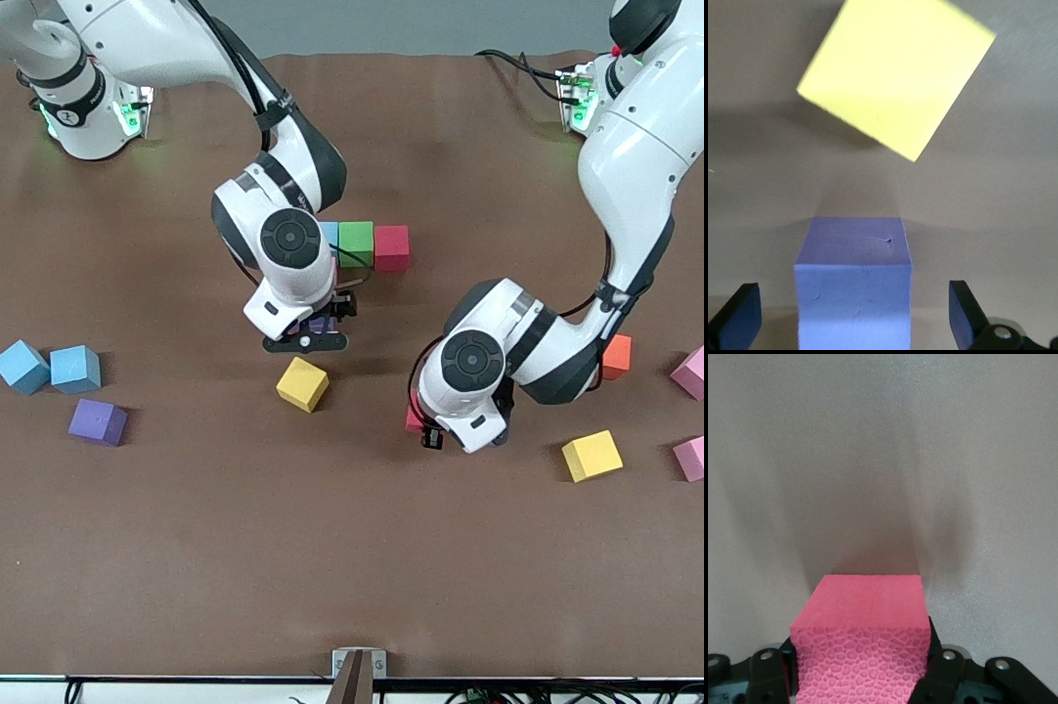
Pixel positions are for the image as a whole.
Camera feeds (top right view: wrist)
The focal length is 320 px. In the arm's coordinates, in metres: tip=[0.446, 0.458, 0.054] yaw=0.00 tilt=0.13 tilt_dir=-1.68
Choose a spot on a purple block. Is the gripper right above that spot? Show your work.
Purple block: at (855, 281)
Going straight down, the gripper lands at: (855, 287)
Gap right in the image ~ 0.000 m
Gap up in the image ~ 0.004 m
Image right, in the arm's axes = (cos(yaw), sin(yaw)) = (cos(0.00), sin(0.00)) = (1.000, 0.000)
Image up, in the arm's axes = (-sin(yaw), cos(yaw)) = (0.000, 1.000)
Move = gap right * image right + gap up * image up = 0.000 * (1.000, 0.000) + 0.004 * (0.000, 1.000) = (0.000, 0.004) m
New position = tip + move = (0.446, 0.458) + (0.000, 0.004) = (0.446, 0.462) m
Distance to move = sqrt(0.000**2 + 0.004**2) = 0.004 m
Lined up (within 0.02 m)? 0.004 < 0.02, so yes
